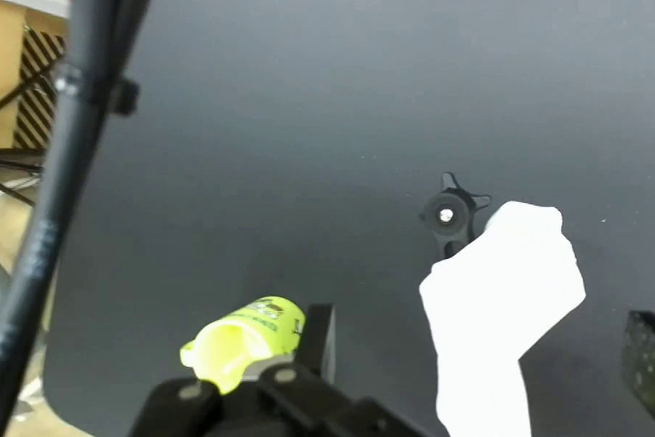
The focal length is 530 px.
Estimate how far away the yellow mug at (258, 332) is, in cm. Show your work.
Physical span ≈ 12.4 cm
Opposite edges: (195, 373), (298, 307)
Apparent span = √((298 − 195)² + (373 − 307)²) = 122 px
Depth = focal length × physical span ÷ apparent span = 530 × 12.4 ÷ 122 = 53.9 cm
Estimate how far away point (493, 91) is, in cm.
49.4
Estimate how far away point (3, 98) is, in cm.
122.9
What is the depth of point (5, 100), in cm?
122.5
